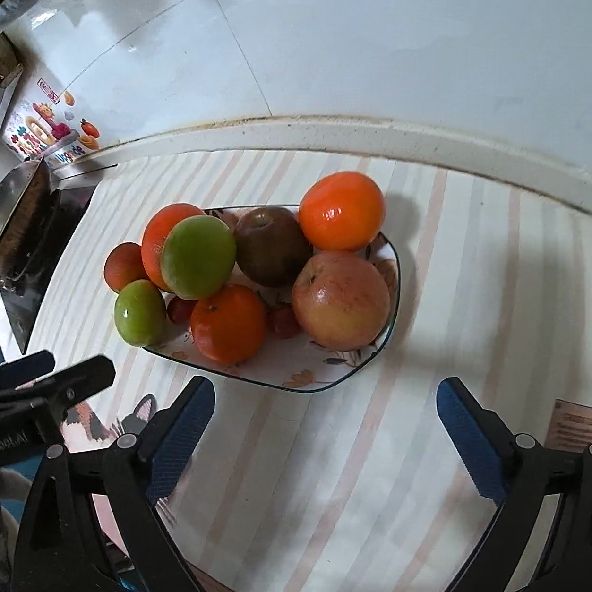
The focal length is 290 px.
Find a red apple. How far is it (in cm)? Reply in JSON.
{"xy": [340, 296], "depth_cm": 17.2}
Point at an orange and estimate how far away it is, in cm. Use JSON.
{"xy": [340, 215], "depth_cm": 19.2}
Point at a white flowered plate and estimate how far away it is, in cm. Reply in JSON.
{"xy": [293, 364], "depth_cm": 22.3}
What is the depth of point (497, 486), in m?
0.061
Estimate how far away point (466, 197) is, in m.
0.258
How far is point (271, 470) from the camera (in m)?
0.208
